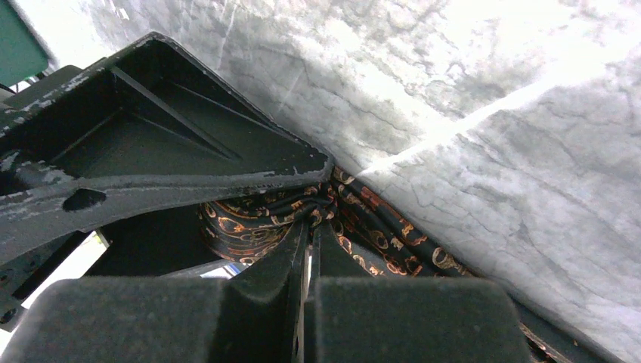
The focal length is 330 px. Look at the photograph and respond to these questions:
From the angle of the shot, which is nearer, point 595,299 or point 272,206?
point 595,299

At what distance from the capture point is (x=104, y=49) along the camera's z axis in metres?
0.237

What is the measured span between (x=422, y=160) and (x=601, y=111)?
46mm

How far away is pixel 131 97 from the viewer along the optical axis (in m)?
0.110

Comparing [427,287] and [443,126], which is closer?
[427,287]

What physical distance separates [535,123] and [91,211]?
116 millimetres

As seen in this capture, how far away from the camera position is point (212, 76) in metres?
0.122

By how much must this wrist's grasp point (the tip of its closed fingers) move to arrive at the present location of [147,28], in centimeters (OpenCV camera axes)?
(-8.8, -9.8, 2.1)

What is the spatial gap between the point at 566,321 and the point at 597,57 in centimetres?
8.6

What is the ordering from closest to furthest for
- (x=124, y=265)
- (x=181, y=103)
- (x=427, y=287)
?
(x=427, y=287), (x=181, y=103), (x=124, y=265)

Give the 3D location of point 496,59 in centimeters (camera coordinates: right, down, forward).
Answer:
(3.7, -2.6, 7.0)

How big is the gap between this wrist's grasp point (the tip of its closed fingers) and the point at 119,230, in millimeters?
92

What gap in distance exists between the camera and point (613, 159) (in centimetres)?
6.7

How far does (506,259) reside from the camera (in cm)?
10.5

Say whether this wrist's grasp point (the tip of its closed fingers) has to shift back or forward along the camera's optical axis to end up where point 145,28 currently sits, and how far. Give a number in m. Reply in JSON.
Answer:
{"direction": "forward", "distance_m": 0.022}

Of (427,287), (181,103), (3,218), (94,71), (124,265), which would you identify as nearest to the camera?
(427,287)

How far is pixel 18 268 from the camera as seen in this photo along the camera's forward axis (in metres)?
0.117

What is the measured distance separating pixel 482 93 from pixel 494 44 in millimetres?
12

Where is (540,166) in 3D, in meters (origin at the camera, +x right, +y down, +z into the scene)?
(0.052, -0.003, 0.079)

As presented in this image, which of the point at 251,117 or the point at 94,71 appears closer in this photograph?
the point at 94,71

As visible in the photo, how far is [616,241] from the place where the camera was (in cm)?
7.8

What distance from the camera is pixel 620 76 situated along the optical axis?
0.192ft

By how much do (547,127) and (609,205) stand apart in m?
0.023

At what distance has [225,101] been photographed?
0.126 metres

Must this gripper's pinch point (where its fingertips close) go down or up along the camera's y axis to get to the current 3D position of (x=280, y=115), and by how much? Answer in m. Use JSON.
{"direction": "up", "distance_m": 0.046}

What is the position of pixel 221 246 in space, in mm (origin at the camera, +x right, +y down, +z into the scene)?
(-45, 28, 140)

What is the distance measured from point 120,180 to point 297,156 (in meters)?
0.057
